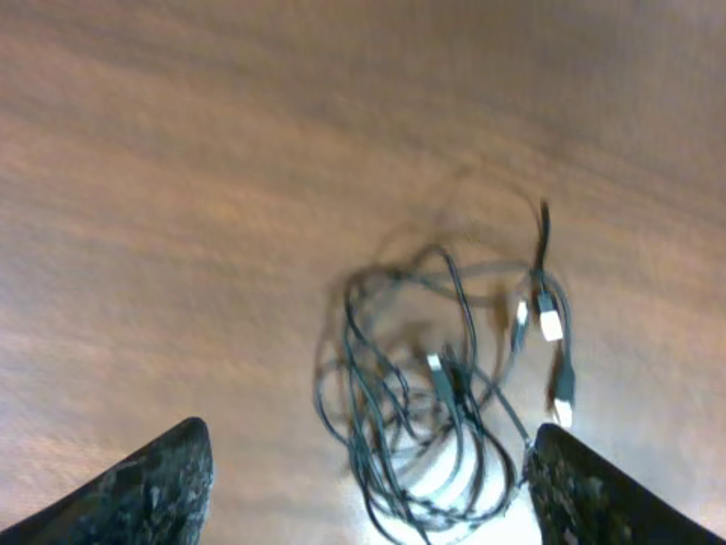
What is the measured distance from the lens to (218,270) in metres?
0.31

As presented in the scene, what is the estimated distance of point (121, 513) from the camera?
0.06 m

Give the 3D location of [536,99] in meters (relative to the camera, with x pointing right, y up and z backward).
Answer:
(0.128, 0.128, -0.356)

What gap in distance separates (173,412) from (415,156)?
0.742 ft

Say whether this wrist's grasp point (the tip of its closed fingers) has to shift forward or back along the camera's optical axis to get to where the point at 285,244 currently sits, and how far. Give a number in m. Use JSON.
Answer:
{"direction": "forward", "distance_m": 0.221}

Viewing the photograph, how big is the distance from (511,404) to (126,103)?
32.6 cm

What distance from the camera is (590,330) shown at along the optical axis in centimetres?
37.8

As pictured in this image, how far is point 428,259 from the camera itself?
34.1 centimetres

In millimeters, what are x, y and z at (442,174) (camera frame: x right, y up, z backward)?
(56, 68, -340)

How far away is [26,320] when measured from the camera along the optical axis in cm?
28.3

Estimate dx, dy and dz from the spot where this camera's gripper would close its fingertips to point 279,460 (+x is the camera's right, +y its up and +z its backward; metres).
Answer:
(-0.058, -0.089, -0.228)

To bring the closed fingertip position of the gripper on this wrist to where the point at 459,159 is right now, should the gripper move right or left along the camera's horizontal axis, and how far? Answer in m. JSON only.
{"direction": "right", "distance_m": 0.065}

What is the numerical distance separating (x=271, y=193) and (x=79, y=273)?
12.0 cm

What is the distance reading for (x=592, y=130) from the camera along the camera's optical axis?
0.37m

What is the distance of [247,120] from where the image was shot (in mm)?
307

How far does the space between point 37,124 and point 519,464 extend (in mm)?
388

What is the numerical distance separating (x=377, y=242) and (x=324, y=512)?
0.18 meters

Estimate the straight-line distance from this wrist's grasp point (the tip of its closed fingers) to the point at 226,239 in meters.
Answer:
0.24

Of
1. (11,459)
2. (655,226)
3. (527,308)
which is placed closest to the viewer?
(11,459)

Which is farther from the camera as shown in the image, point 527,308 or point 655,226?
point 655,226

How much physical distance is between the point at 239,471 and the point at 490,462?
18.0cm

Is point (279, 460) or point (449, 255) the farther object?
point (449, 255)

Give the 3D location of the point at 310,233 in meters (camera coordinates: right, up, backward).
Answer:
(-0.033, 0.025, -0.320)

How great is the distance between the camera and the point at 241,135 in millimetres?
306

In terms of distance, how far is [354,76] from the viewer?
0.32 m

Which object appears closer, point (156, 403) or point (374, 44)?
point (156, 403)

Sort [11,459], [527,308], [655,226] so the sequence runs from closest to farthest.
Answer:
[11,459], [527,308], [655,226]
